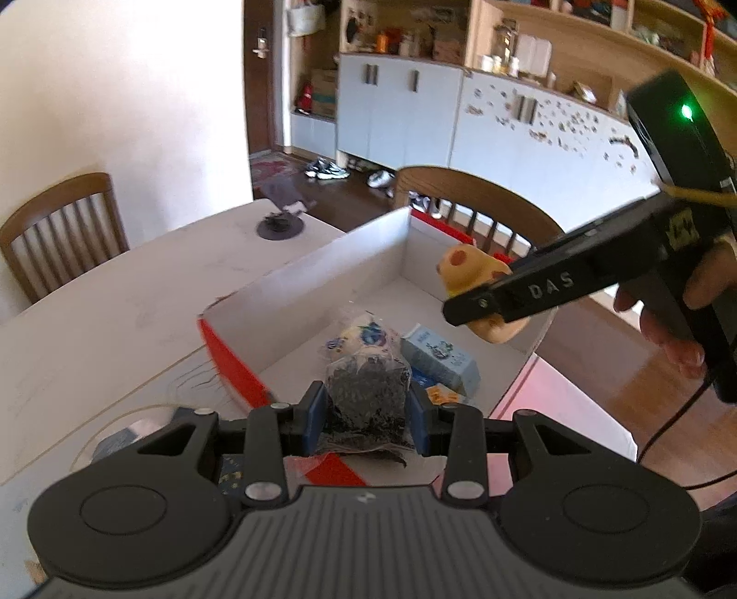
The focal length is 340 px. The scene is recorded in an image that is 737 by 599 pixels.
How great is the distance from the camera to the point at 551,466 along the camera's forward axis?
0.203 ft

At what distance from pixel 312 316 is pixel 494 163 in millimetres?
1799

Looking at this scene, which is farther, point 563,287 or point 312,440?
point 563,287

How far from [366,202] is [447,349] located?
211.0cm

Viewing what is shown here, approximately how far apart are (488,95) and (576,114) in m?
0.509

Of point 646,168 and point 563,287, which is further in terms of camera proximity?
point 646,168

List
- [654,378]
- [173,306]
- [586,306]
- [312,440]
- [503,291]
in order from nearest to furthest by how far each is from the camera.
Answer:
[312,440] → [503,291] → [173,306] → [654,378] → [586,306]

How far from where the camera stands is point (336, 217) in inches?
83.62

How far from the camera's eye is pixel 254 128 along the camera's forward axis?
275.1 centimetres

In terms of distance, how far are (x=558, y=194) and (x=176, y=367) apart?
187.8 centimetres

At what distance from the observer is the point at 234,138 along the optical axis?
1.150m

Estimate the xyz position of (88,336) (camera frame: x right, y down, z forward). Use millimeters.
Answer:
(-379, 40, 358)

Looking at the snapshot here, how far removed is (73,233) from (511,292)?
126.3cm

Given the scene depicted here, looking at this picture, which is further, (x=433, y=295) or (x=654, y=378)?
(x=654, y=378)

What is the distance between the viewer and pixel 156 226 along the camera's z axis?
43.21 inches

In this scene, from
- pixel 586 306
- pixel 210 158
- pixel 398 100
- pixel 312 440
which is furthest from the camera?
pixel 398 100

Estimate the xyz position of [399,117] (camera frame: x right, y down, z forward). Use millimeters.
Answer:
(225, -1254, 2024)

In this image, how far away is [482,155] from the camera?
177.6 cm

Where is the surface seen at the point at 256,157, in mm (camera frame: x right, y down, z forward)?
(-1011, -1387, 2876)

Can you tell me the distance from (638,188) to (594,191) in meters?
0.249

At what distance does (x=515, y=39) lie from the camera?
143.9 centimetres

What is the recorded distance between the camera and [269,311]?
1.032 ft

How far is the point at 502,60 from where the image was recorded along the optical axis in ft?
5.060
